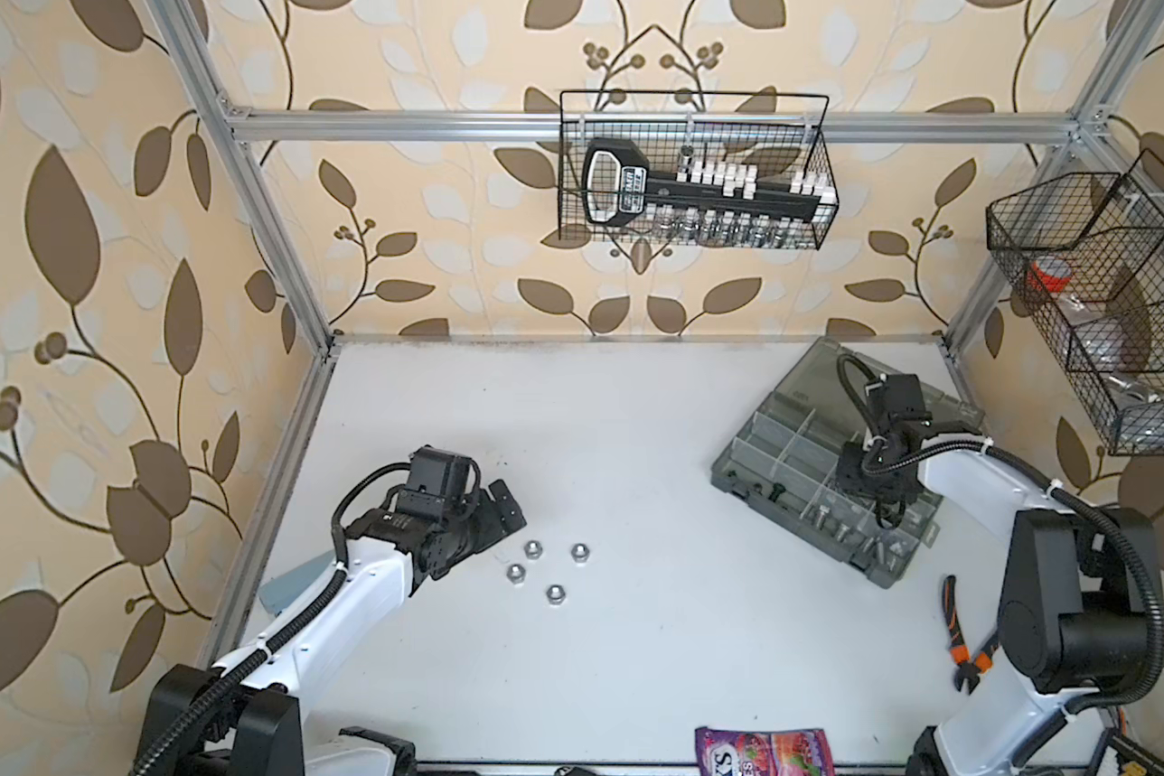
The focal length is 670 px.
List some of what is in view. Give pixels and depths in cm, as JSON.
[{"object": "socket set on black rail", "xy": [697, 202], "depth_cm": 86.4}]
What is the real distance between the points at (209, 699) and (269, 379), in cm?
75.3
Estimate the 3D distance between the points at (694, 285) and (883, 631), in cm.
62.3
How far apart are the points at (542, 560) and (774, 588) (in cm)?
32.7
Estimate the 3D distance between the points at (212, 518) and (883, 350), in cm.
113.1
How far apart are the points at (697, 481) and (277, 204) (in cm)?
79.3
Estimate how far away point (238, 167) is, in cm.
97.1
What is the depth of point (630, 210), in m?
0.892
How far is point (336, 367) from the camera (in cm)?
120.1
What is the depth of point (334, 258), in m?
1.131
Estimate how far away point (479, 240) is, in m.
1.105
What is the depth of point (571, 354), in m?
1.225
